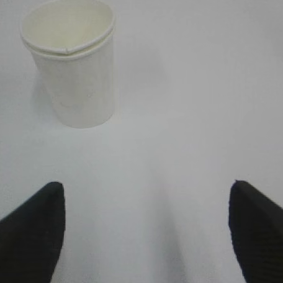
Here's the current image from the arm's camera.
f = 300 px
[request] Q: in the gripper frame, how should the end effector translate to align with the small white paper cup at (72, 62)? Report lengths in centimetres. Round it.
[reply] left 5 centimeters; up 4 centimeters
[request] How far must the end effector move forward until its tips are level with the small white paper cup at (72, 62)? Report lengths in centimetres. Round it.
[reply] approx. 10 centimeters
